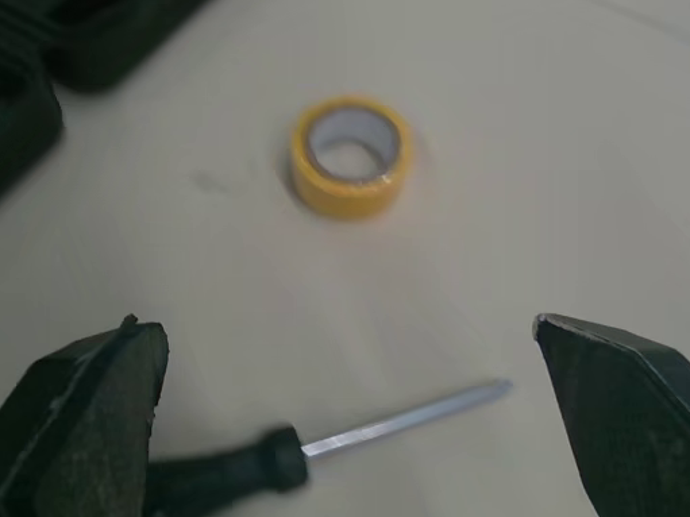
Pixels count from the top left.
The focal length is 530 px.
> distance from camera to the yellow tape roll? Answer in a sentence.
The yellow tape roll has a depth from the camera of 8.1 inches.
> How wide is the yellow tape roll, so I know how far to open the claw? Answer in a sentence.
From the image, the width of the yellow tape roll is estimated at 1.7 inches.
